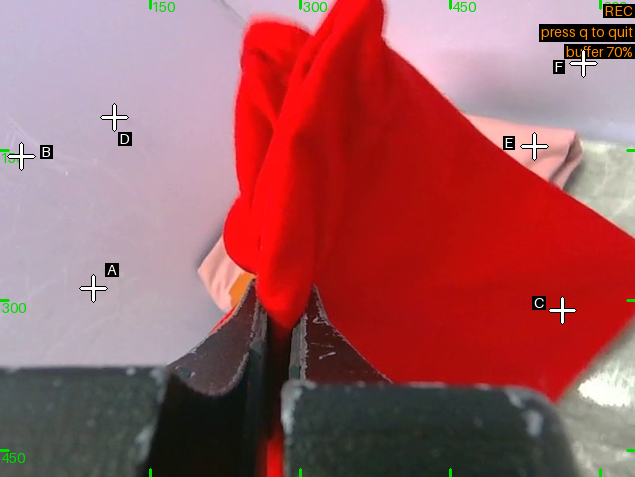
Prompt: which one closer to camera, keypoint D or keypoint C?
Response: keypoint C

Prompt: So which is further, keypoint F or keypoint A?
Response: keypoint A

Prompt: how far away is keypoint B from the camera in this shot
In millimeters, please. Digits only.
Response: 279

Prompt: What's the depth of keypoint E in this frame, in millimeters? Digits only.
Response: 274

